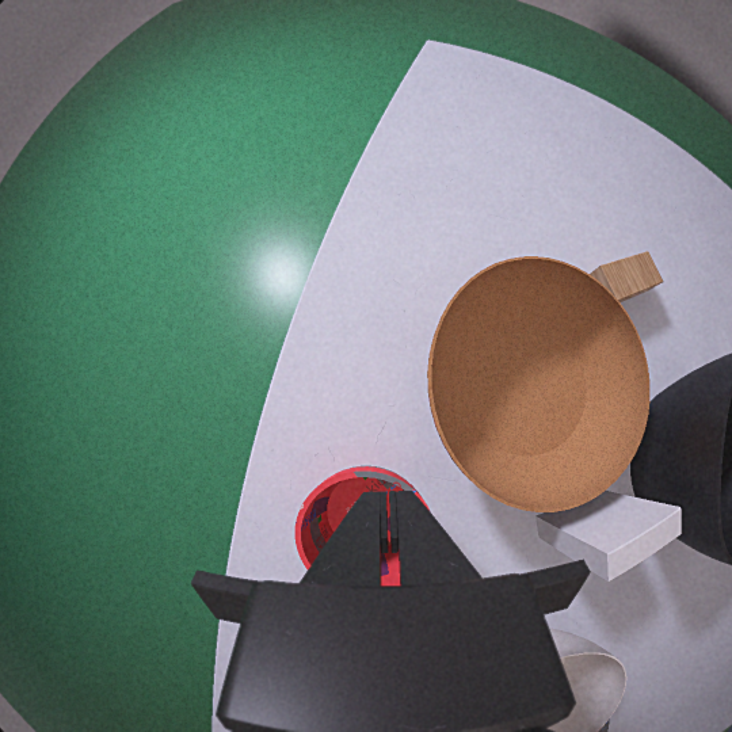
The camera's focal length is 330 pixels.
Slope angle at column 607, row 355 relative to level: 46°
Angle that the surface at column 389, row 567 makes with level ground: 85°
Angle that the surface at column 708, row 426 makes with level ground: 88°
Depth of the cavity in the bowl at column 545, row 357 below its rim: 3.6 centimetres
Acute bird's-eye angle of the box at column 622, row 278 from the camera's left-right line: 20°
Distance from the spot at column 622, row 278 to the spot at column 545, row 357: 8.9 centimetres
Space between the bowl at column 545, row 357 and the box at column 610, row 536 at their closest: 1.3 centimetres
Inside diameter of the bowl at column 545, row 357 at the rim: 13.7 centimetres
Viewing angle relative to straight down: 10°
